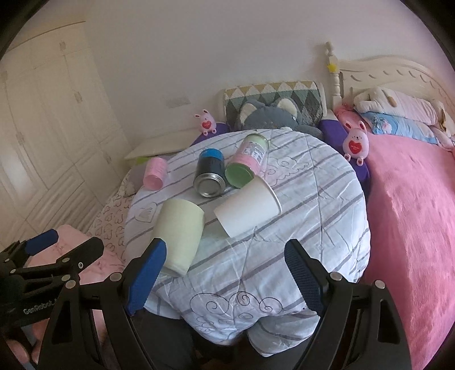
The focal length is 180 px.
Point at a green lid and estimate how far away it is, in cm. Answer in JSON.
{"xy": [237, 174], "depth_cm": 34.9}
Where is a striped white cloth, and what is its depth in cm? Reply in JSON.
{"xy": [237, 285], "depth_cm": 21.5}
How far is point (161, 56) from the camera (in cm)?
113.5
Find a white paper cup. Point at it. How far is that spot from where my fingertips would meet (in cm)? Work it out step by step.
Where the fingertips would meet: pixel (226, 243), depth ≈ 12.9 cm
White paper cup: pixel (255, 203), depth ≈ 25.1 cm
Forward = object depth − fingertip depth = 25.1 − 12.9 = 12.2 cm
Right of the fingertips ≈ 4.3 cm
Down from the fingertips ≈ -2.4 cm
Total distance = √(forward² + right² + down²) = √(12.2² + 4.3² + (-2.4)²) = 13.2 cm
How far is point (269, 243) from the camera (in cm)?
25.0
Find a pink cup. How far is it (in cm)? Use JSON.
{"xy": [155, 172], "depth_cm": 42.7}
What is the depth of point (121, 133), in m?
1.854
